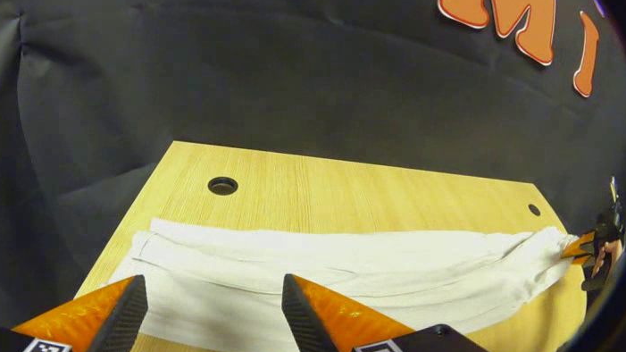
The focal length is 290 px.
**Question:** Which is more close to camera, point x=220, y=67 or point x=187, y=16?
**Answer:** Point x=187, y=16.

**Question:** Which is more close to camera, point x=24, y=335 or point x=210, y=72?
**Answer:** Point x=24, y=335.

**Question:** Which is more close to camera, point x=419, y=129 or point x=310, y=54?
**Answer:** Point x=310, y=54.

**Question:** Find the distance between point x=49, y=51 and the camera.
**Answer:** Roughly 257 mm.

